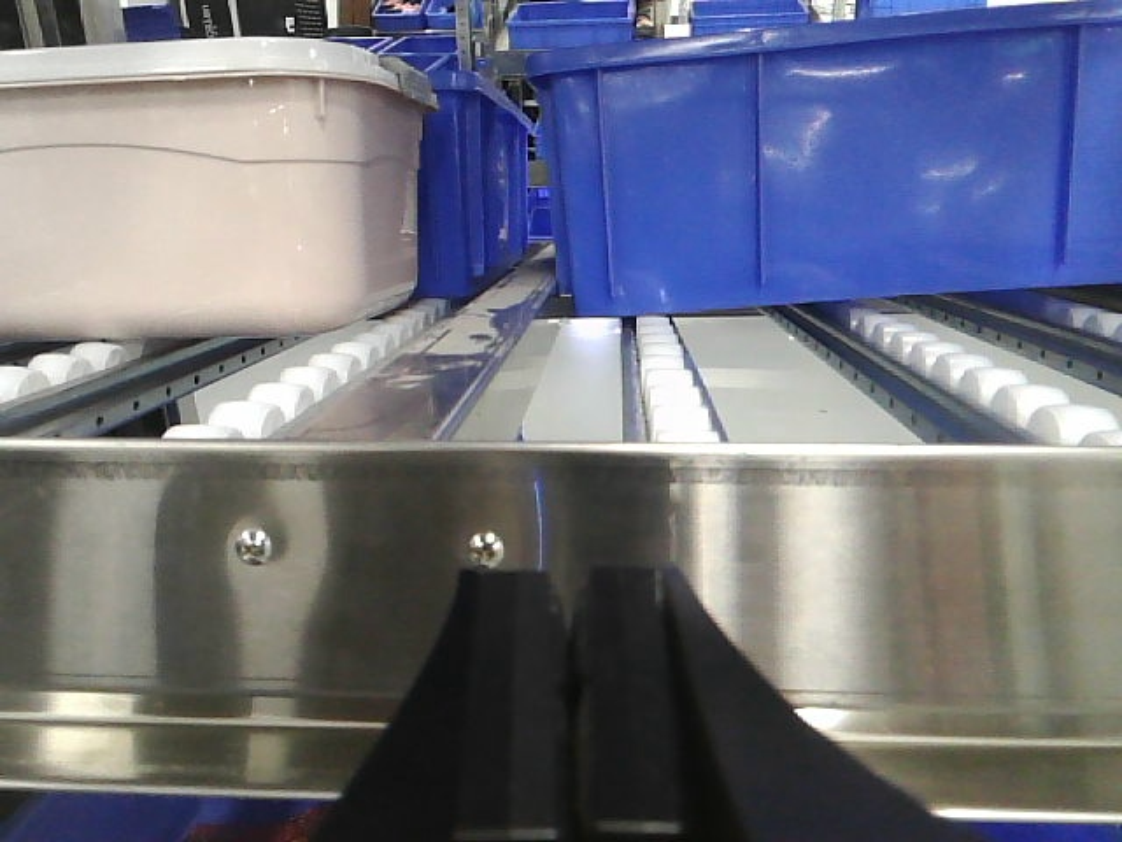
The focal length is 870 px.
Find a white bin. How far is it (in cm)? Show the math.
Position in the image: (200, 188)
Endpoints: (218, 39), (218, 334)
Size in the image = 334 − 39 = 295 px
Actual size ≈ 14.9 cm
Distance = focal length × actual size / size in the image = 870 × 14.9 / 295 = 43.9 cm
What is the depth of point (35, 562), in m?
0.22
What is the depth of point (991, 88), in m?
0.53
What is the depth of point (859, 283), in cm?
56.9
